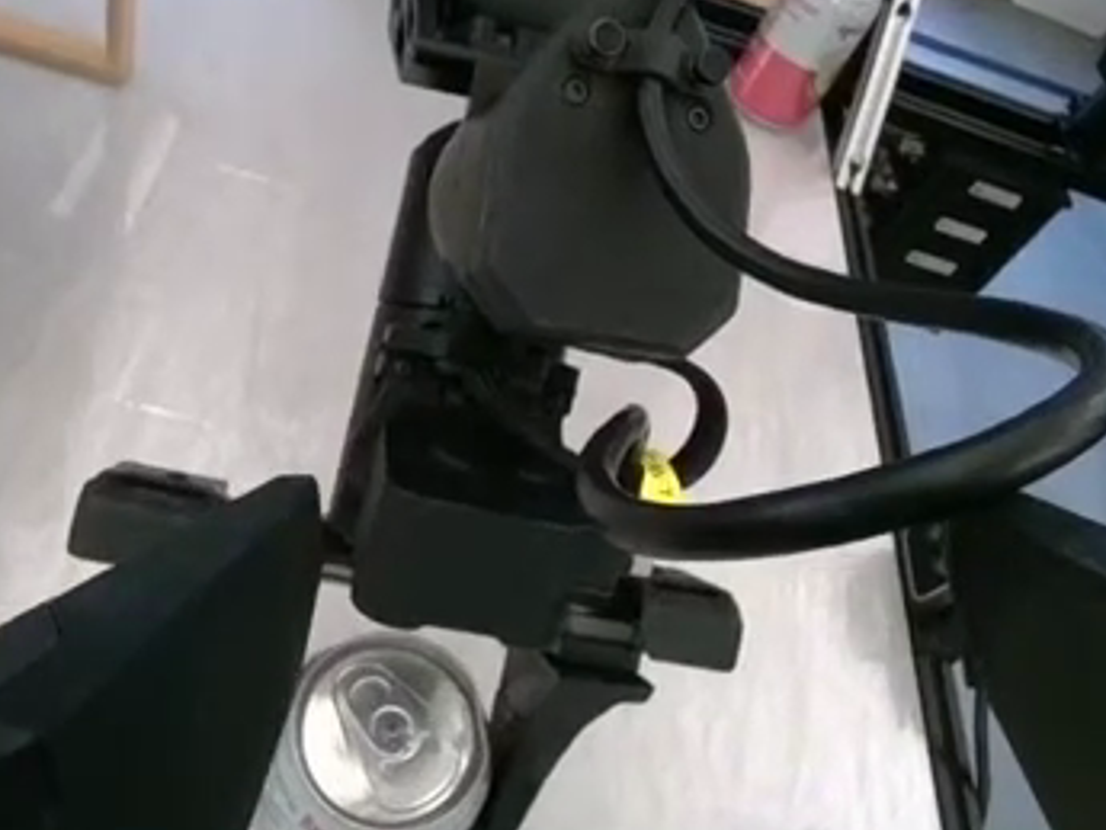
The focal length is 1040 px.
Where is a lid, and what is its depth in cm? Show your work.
Position in the image: (386, 700)
Edge pixels: (299, 744), (480, 719)
Size in the image = sqrt((480 - 299)^2 + (744 - 719)^2) = 183 px
True size ≈ 4.7 cm
Depth = focal length * true size / size in the image = 1040 * 4.7 / 183 = 26.7 cm
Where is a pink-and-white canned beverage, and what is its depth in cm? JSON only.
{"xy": [379, 773], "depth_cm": 25.8}
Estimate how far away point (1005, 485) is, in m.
0.099
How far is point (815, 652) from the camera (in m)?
0.489
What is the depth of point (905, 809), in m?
0.453
